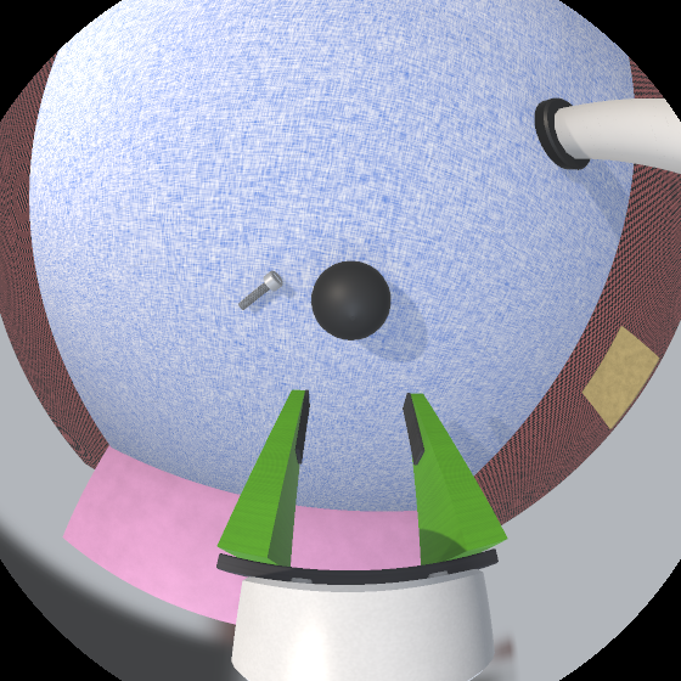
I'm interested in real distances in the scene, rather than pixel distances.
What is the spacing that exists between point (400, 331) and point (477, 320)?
9.7 cm

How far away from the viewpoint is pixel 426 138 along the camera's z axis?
17.1cm

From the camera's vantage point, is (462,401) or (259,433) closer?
(462,401)

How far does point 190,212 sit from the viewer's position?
20.5cm

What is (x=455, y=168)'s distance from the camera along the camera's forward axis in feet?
0.605

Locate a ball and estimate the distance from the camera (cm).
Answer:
(350, 300), 18.7 cm

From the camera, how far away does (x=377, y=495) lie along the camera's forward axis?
0.505 metres

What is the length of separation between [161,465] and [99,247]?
0.554m

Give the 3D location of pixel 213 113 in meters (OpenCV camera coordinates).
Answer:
(-0.124, -0.221, 0.151)

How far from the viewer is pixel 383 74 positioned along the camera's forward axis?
136 mm

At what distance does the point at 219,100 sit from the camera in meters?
0.144

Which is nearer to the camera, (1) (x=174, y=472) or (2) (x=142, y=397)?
(2) (x=142, y=397)

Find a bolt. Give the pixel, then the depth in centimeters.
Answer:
[269, 283], 23.1 centimeters

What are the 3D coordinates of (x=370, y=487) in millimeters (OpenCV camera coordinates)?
(64, 316, 479)

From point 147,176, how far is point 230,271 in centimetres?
15.8

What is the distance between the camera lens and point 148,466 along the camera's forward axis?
19.69 inches

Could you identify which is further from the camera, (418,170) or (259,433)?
(259,433)

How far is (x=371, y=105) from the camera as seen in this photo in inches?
6.13

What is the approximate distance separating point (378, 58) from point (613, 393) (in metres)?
2.465
